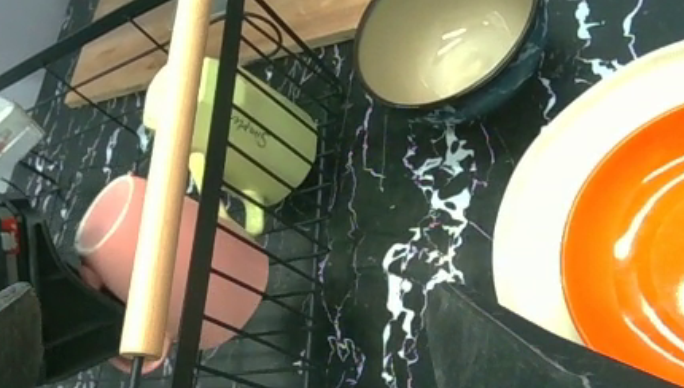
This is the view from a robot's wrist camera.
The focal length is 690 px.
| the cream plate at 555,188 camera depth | 39 cm. |
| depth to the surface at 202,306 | 34 cm. |
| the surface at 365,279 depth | 48 cm. |
